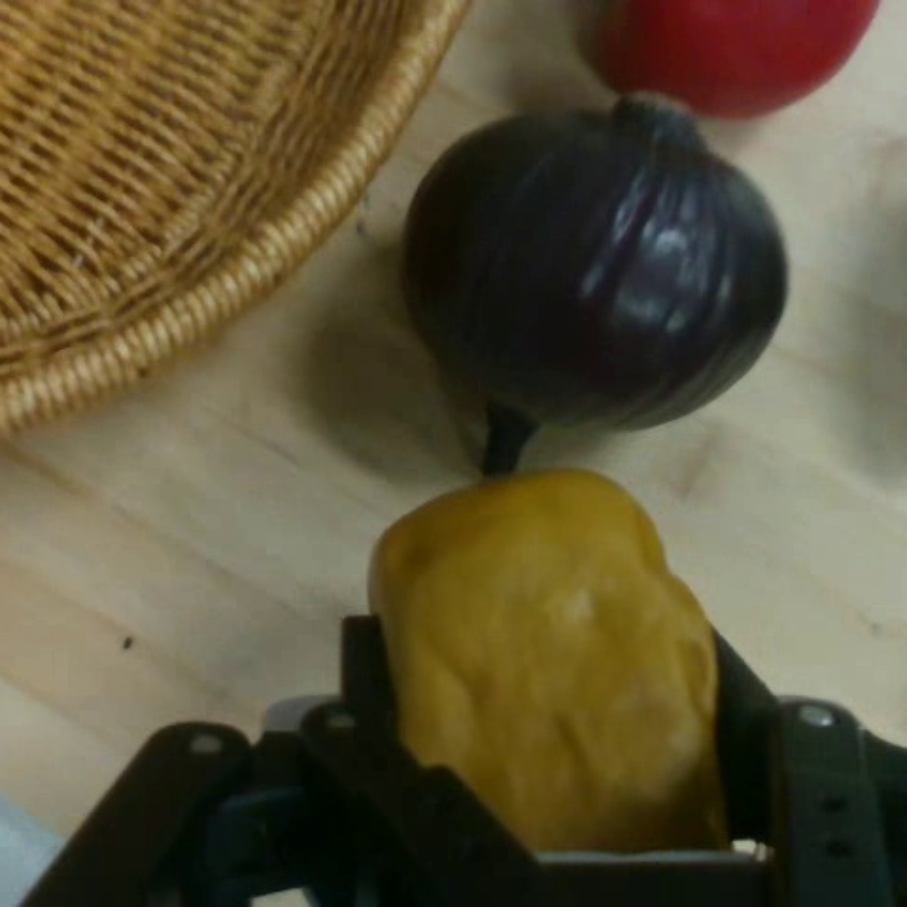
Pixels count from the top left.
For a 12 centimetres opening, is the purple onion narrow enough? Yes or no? Yes
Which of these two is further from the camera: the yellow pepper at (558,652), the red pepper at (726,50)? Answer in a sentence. Depth comparison of the yellow pepper at (558,652) and the red pepper at (726,50): the farther is the red pepper.
